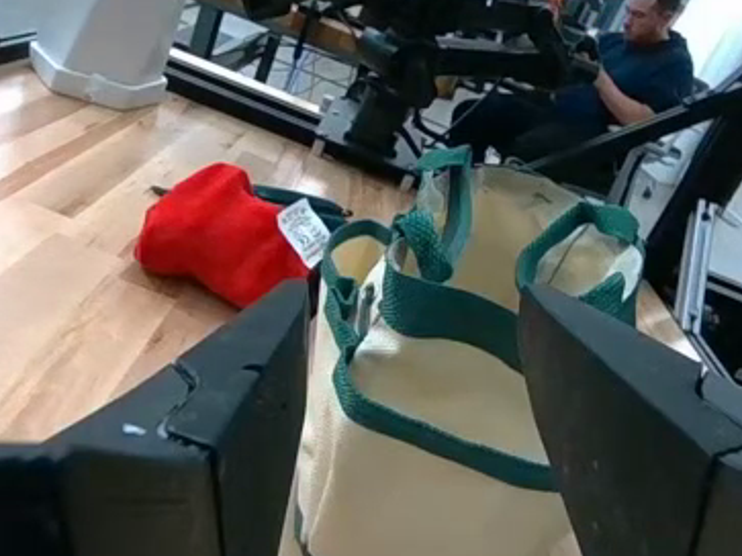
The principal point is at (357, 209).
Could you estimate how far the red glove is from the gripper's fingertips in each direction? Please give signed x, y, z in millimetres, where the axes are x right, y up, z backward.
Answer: (-95, 0, -287)
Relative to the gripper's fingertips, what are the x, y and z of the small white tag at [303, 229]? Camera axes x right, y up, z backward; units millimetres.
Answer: (-41, 6, -281)
